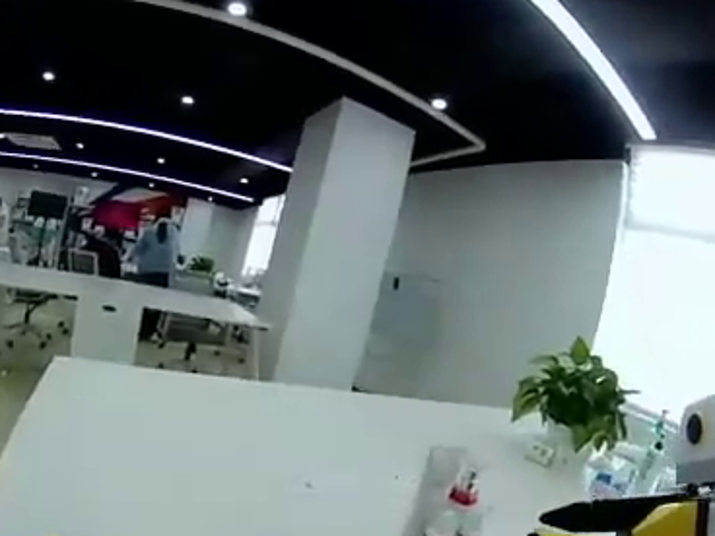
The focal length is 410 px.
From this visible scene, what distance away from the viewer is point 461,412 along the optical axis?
56.05 inches

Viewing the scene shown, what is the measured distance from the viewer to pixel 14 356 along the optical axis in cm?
225.5

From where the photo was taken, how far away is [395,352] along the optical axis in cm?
363.6

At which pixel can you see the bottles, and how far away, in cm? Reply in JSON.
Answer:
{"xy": [440, 515], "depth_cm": 39.0}

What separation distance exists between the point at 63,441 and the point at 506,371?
277.7 cm

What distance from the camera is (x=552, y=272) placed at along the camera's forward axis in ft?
8.86

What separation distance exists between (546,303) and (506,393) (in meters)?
0.69

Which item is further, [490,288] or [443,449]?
[490,288]

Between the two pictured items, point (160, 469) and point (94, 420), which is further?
point (94, 420)

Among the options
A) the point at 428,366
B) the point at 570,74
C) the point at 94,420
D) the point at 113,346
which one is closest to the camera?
the point at 94,420

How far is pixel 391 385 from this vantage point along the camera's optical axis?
11.669ft

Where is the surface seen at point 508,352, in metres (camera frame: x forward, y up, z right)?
(2.786, -0.558, 1.100)

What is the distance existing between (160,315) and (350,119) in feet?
7.33

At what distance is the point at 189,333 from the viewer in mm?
3212

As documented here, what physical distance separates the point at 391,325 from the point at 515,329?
129.4cm

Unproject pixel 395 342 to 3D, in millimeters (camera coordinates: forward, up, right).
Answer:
(3668, -666, 348)

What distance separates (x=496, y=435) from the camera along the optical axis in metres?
1.21

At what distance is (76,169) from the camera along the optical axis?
492.5 cm
